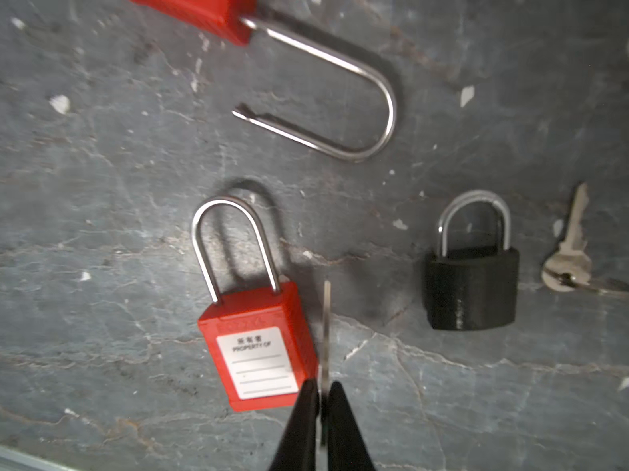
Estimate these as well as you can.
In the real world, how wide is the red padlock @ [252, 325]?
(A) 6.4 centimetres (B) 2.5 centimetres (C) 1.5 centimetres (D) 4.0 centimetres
(D)

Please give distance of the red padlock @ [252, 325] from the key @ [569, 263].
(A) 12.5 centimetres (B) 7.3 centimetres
(A)

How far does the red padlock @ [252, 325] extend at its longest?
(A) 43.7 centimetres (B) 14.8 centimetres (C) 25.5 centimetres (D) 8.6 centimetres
(D)

